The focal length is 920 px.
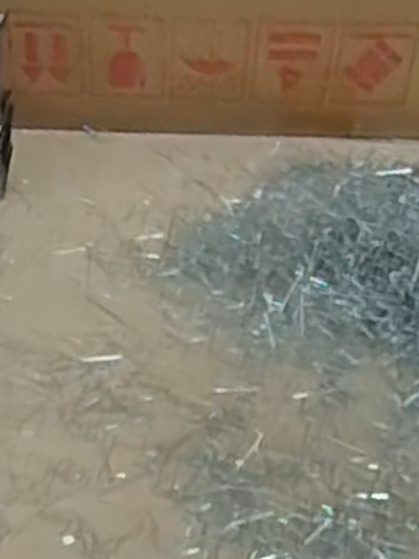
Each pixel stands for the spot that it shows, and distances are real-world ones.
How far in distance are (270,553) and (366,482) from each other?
77 millimetres

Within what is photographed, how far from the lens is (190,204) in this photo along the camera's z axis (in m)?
0.732

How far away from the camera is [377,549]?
490 millimetres

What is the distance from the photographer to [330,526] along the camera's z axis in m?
0.500

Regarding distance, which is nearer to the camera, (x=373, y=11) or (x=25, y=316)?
(x=25, y=316)

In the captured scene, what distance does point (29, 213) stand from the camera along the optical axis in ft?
2.337

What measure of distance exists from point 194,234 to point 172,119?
0.229 metres

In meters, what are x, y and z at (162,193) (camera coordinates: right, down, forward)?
(-0.038, -0.069, 0.743)

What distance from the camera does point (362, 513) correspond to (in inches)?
19.96

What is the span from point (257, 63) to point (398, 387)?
1.101 ft

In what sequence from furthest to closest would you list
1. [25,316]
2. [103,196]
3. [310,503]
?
[103,196]
[25,316]
[310,503]

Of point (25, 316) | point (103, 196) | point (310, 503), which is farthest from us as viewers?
point (103, 196)

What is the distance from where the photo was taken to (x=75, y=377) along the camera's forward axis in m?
0.570

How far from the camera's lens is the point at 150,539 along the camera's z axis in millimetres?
482

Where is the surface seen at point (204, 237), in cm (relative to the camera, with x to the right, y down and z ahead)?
(-0.4, -2.9, 64.6)

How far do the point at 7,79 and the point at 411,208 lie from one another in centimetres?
38.6

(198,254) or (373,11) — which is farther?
(373,11)

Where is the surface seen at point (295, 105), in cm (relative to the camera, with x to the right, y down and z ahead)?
(7.6, -15.4, 82.8)

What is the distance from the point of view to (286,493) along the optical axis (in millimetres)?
517

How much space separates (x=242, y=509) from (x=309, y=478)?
4.6cm

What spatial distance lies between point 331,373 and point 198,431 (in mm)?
104

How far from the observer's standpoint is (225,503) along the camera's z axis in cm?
50.6

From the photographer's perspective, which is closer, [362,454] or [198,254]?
[362,454]
